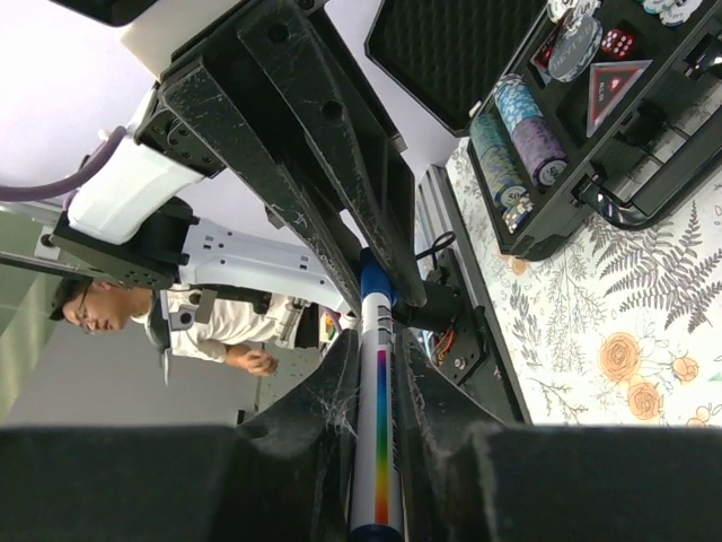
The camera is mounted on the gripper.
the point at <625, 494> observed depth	3.0 centimetres
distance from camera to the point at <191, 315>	105.1 centimetres
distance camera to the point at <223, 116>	18.5 centimetres
